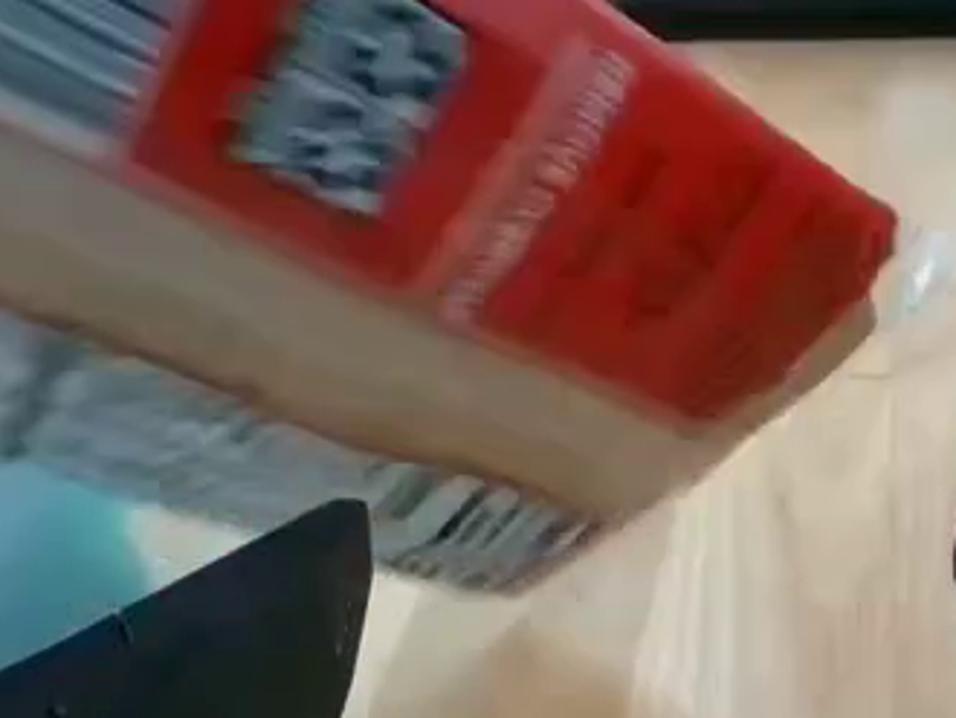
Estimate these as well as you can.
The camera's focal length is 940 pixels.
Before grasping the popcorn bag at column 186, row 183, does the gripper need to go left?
Yes.

